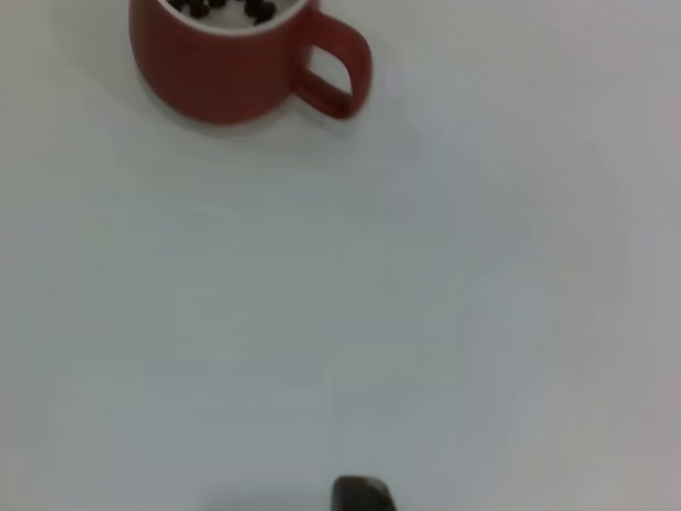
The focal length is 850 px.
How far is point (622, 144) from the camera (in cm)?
47.0
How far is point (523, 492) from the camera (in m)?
0.420
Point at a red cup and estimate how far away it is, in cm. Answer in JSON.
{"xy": [223, 69], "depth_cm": 39.2}
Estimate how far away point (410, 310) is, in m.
0.437
